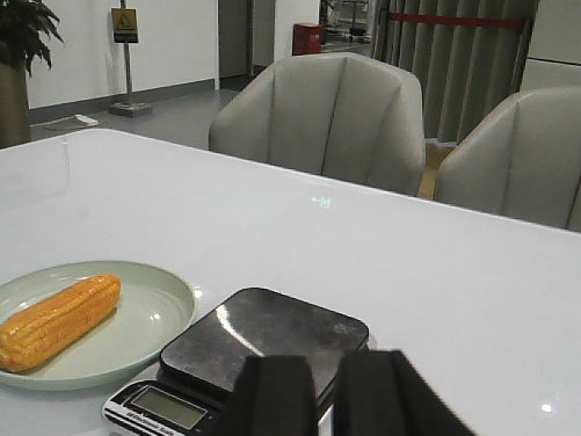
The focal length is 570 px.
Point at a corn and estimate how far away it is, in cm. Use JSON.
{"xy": [57, 320], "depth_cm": 48.2}
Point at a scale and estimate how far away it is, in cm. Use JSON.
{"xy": [263, 336], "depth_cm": 48.2}
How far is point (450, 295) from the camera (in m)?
0.65
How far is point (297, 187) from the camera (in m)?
0.94
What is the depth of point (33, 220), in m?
0.75
